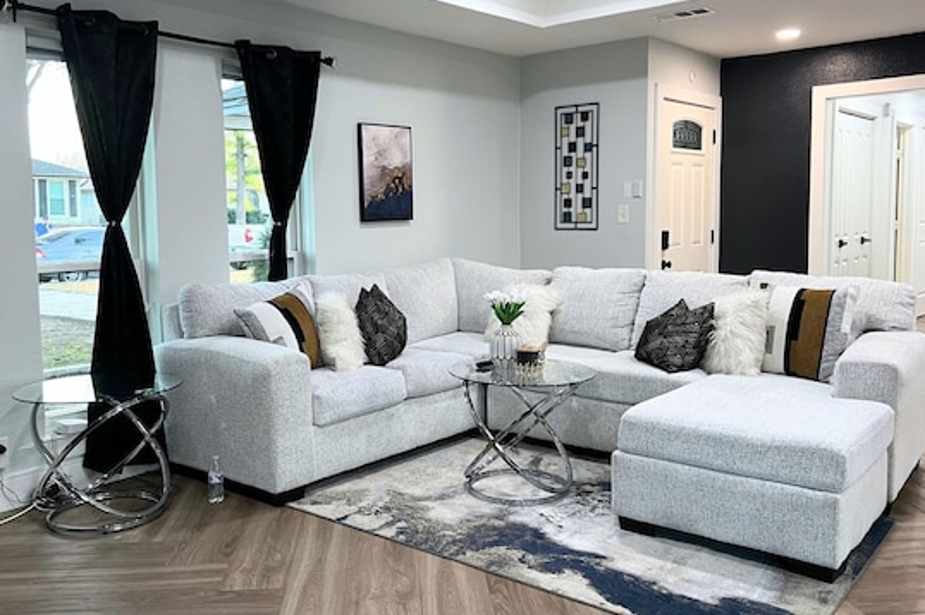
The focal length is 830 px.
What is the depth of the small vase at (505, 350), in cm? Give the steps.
Edges: (502, 325), (502, 373)
Real span ≈ 22.7 cm
Span in the image = 373 - 325 = 48 px
Distance = focal length * real span / span in the image = 830 * 22.7 / 48 = 392.5 cm
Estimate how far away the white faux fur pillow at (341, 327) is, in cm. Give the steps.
Edges: (332, 292), (346, 371)
Real span ≈ 39.5 cm
Span in the image = sqrt((346 - 332)^2 + (371 - 292)^2) = 80 px
Distance = focal length * real span / span in the image = 830 * 39.5 / 80 = 409.8 cm
